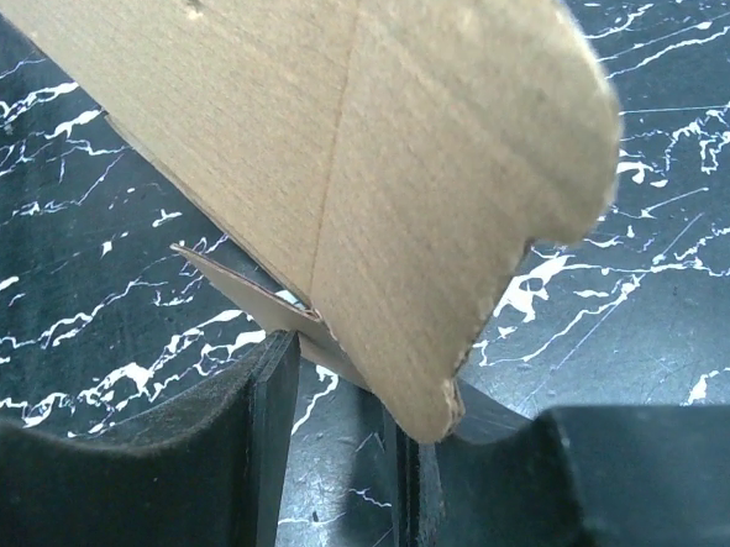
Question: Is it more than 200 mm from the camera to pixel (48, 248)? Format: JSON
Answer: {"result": true}

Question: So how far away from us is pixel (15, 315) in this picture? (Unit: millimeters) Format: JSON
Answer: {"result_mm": 243}

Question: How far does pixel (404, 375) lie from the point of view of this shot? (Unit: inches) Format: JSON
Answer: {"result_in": 3.3}

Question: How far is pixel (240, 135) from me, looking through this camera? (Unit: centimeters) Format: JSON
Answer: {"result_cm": 10.3}

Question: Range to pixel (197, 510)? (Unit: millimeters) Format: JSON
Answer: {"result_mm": 67}

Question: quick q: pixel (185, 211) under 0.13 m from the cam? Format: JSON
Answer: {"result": false}

